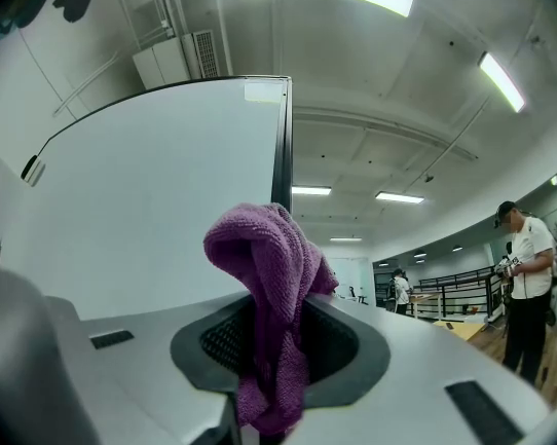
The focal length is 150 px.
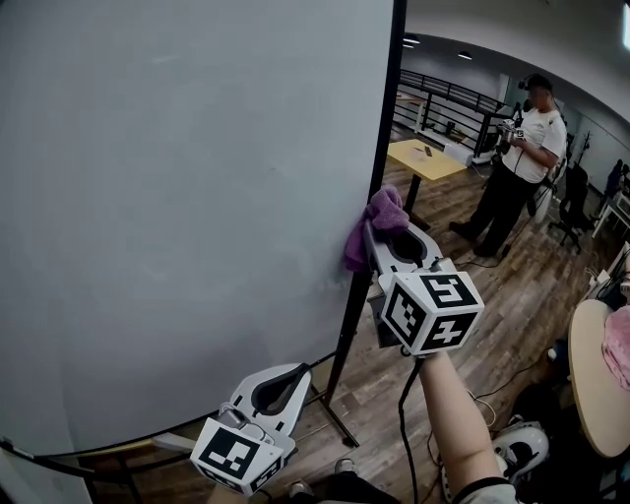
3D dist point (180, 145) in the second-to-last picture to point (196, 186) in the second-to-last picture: 82 mm
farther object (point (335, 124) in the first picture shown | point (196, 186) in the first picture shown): Point (335, 124) in the first picture shown
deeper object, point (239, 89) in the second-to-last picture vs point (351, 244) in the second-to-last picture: Point (351, 244) in the second-to-last picture
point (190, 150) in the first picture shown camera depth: 181 mm
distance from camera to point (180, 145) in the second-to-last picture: 185 mm
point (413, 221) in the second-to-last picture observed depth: 3552 mm
